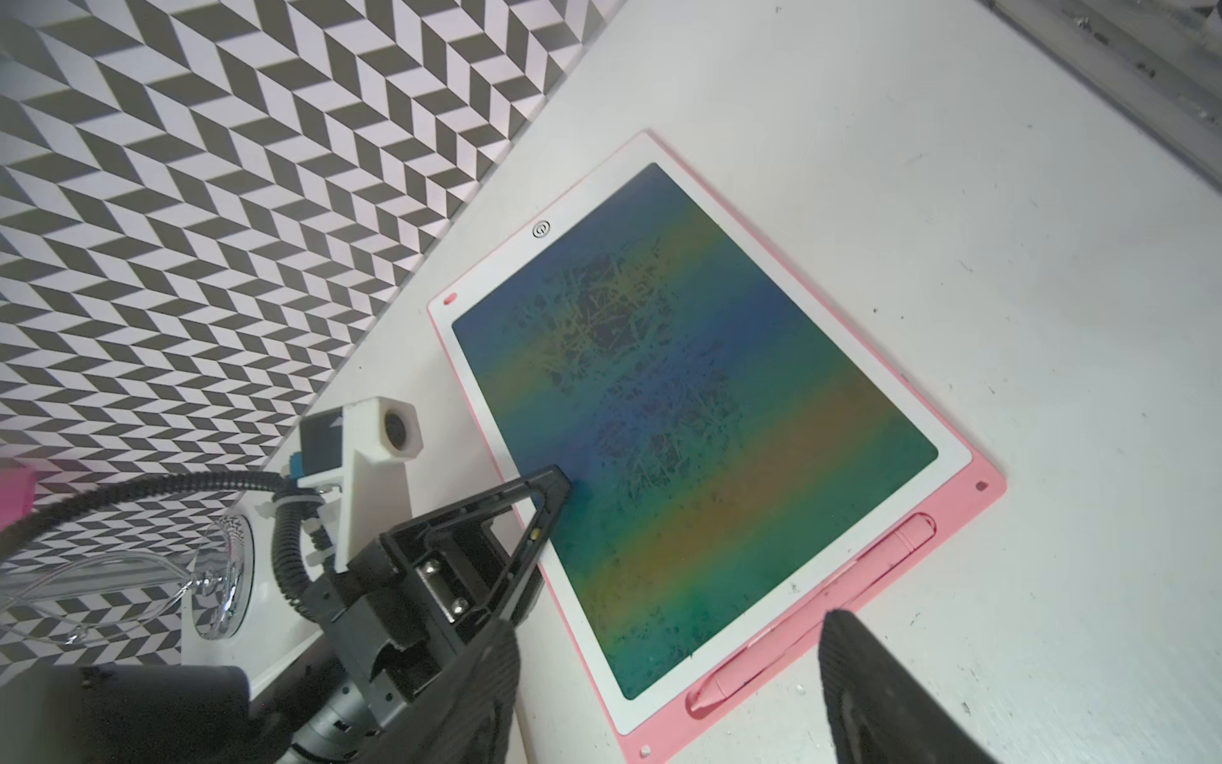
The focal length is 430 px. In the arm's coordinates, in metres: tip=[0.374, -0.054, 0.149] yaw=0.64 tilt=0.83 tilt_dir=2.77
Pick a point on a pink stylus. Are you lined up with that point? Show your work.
Pink stylus: at (860, 577)
Spot straight below the gripper: (766, 558)
Offset right in the image ~ 0.040 m
Offset up in the image ~ -0.005 m
Image right, in the arm's axes = (cos(yaw), sin(yaw)) = (cos(0.64), sin(0.64)) = (0.802, 0.597)
Image up, in the arm's axes = (-sin(yaw), cos(yaw)) = (-0.597, 0.802)
Move = offset right * image right + offset up * image up = 0.040 * (0.802, 0.597) + (-0.005) * (-0.597, 0.802) = (0.035, 0.020) m
Goal = tip + move = (0.374, -0.054) + (0.035, 0.020) = (0.409, -0.034) m
Distance to move = sqrt(0.035**2 + 0.020**2) = 0.040 m
Lined up (within 0.02 m)? 0.040 >= 0.02, so no
